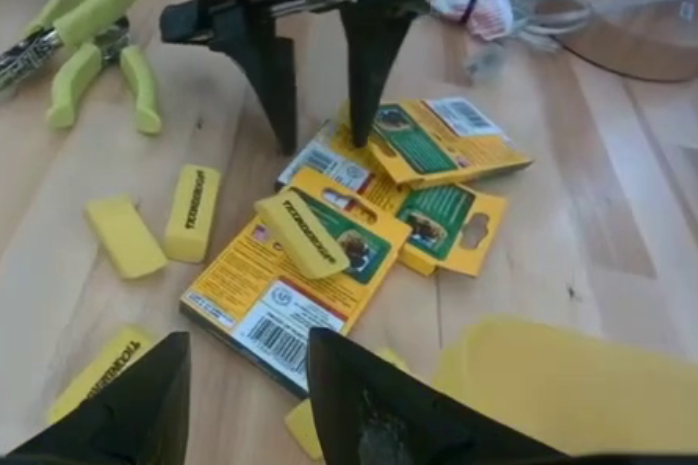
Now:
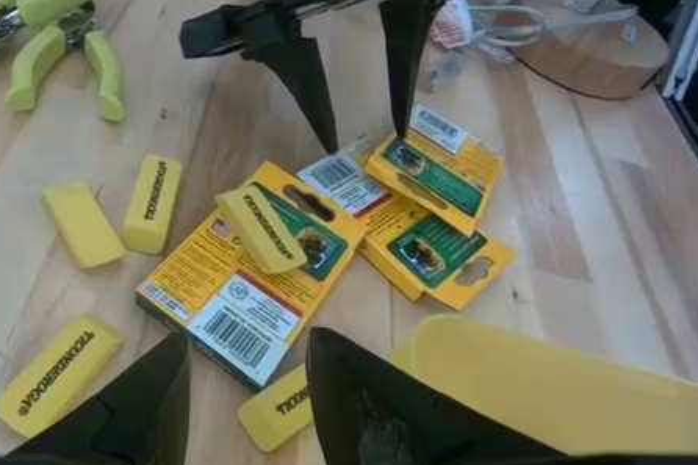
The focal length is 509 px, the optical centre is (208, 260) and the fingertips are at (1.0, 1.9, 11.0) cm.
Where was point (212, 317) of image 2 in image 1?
[255, 323]
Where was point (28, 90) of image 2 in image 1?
[68, 107]
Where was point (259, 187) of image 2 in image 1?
[297, 192]
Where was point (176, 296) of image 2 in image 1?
[219, 304]
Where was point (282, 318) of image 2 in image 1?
[326, 323]
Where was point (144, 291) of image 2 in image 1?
[188, 300]
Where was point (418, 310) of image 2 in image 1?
[467, 311]
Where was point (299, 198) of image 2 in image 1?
[339, 201]
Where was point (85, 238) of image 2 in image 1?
[127, 250]
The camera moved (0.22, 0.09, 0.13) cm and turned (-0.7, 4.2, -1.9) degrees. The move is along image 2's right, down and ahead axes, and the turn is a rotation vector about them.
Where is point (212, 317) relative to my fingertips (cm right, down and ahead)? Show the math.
In image 1: (255, 323)
Lens distortion: small
Without the rotation = (255, 323) rotated by (0.7, -4.2, 1.9) degrees = (216, 317)
Disparity in x = 216 - 212 = 4 px, too small to triangulate
Depth by eye ≈ 23.1 cm
Right of the camera = (x - centre x) × depth / focal length = (212 - 208) × 23.1 / 509 = 0.2 cm
Down from the camera = (y - centre y) × depth / focal length = (317 - 260) × 23.1 / 509 = 2.6 cm
From the fingertips = (right, down, depth) - fingertips = (0.2, 2.6, 23.1) - (1.0, 1.9, 11.0) = (-0.8, 0.7, 12.1) cm
Between the fingers? no
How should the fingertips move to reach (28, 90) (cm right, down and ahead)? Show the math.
In image 1: (68, 107)
Lens distortion: small
Without the rotation = (68, 107) rotated by (0.7, -4.2, 1.9) degrees = (32, 91)
Disparity in x = 32 - 28 = 4 px, too small to triangulate
Depth by eye ≈ 28.7 cm
Right of the camera = (x - centre x) × depth / focal length = (28 - 208) × 28.7 / 509 = -10.1 cm
Down from the camera = (y - centre y) × depth / focal length = (90 - 260) × 28.7 / 509 = -9.6 cm
From the fingertips = (right, down, depth) - fingertips = (-10.1, -9.6, 28.7) - (1.0, 1.9, 11.0) = (-11.1, -11.5, 17.7) cm
Between the fingers? no
